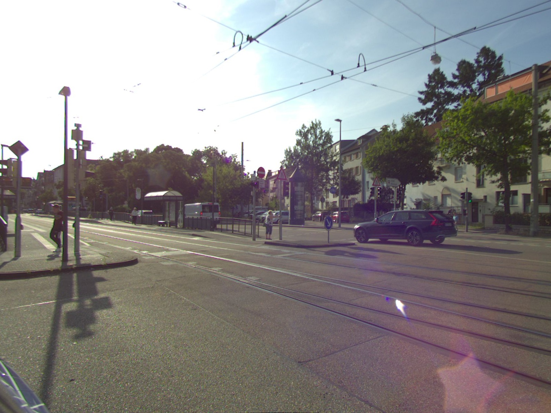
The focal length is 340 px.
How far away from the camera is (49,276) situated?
7820 mm

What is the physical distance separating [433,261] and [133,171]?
56385mm

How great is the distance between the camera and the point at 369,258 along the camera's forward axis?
35.0 ft

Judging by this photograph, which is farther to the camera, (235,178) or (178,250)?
(235,178)

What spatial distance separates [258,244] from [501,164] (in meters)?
20.2

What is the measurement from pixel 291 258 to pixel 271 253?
154 centimetres

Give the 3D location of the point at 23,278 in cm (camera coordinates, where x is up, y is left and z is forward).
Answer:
(-152, 548, 758)

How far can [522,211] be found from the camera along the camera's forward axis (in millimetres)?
32629

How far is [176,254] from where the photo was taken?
12143 mm

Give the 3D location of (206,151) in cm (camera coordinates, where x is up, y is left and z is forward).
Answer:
(1204, 1557, 7746)

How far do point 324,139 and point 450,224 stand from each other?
4606 centimetres

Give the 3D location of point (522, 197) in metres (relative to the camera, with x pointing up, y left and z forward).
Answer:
(0.86, -23.86, 32.79)

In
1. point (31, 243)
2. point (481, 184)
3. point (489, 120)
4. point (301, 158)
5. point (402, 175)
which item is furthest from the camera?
point (301, 158)

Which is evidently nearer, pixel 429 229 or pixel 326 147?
pixel 429 229

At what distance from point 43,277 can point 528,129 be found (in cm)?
2816

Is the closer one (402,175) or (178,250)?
(178,250)

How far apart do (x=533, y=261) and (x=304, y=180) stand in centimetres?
2359

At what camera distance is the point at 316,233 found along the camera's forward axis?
78.6 ft

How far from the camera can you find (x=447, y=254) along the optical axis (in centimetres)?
1151

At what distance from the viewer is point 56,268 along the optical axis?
26.6 feet

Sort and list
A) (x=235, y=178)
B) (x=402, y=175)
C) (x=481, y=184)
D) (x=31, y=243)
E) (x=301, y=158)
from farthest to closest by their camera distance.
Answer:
(x=301, y=158) → (x=235, y=178) → (x=481, y=184) → (x=402, y=175) → (x=31, y=243)

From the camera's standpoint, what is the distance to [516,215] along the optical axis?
27.8m

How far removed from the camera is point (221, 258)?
10797mm
